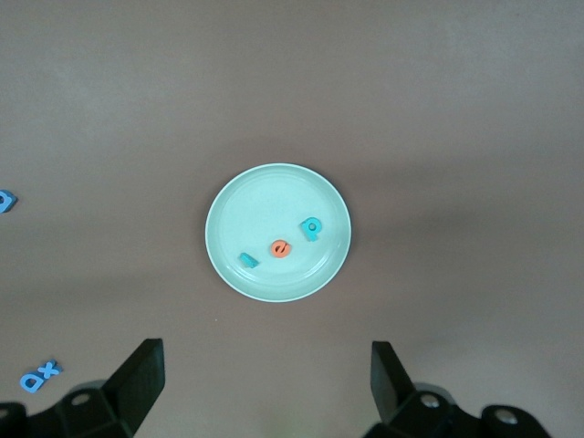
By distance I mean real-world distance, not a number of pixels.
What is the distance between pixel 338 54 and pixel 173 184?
0.900 feet

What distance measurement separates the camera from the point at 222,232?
19.38 inches

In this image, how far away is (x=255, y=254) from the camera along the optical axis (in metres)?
0.509

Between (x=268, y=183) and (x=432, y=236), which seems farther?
(x=432, y=236)

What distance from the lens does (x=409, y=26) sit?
442 mm

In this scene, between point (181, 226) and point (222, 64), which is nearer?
point (222, 64)

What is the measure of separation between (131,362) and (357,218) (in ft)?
1.359

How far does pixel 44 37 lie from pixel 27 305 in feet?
1.188

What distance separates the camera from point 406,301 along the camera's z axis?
1.815 ft

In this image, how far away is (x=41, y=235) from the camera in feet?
1.573

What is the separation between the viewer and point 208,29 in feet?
1.396

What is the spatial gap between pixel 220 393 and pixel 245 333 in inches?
4.74

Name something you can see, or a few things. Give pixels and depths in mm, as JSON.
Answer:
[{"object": "green plate", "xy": [265, 204], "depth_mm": 490}]

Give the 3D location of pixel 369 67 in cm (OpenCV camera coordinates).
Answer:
(9.6, -19.6, 45.3)

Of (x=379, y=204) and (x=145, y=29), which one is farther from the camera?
(x=379, y=204)

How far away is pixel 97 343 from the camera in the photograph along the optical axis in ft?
1.745

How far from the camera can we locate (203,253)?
506 mm

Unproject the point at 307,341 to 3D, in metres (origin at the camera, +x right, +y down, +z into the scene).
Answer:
(0.022, 0.193, 0.560)
